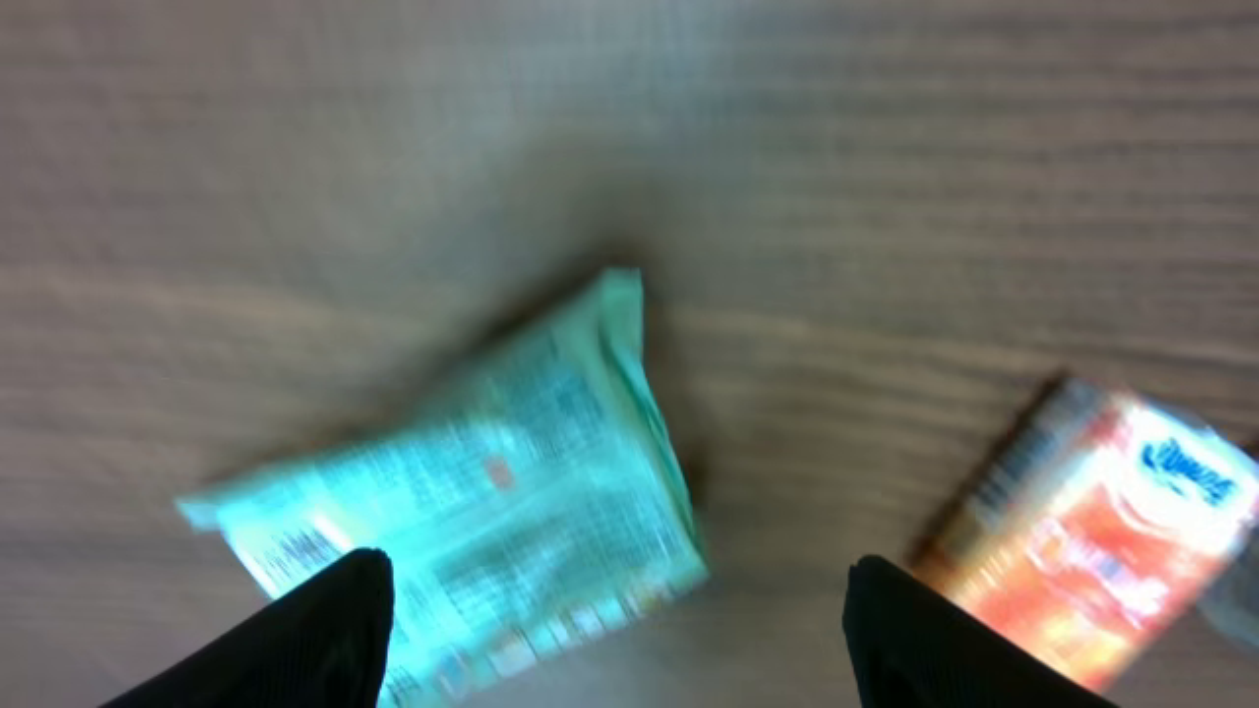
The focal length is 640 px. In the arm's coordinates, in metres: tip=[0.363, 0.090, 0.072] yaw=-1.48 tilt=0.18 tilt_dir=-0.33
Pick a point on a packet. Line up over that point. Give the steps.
Packet: at (1098, 528)
Spot straight below the gripper: (606, 439)
Error right in the picture ~ 0.127 m
Error up in the picture ~ -0.028 m
Picture right, in the arm's axes = (cos(yaw), sin(yaw)) = (cos(-1.48), sin(-1.48)) = (0.091, -0.996)
Picture up, in the arm's axes = (-sin(yaw), cos(yaw)) = (0.996, 0.091)
Move = error right * picture right + error up * picture up = 0.127 * (0.091, -0.996) + (-0.028) * (0.996, 0.091) = (-0.016, -0.129) m
Target = tip + move = (0.363, 0.090) + (-0.016, -0.129) = (0.347, -0.039) m
Distance to move = sqrt((-0.016)**2 + (-0.129)**2) = 0.130 m
Lined up before moving (within 0.02 m)? 0.130 >= 0.02, so no
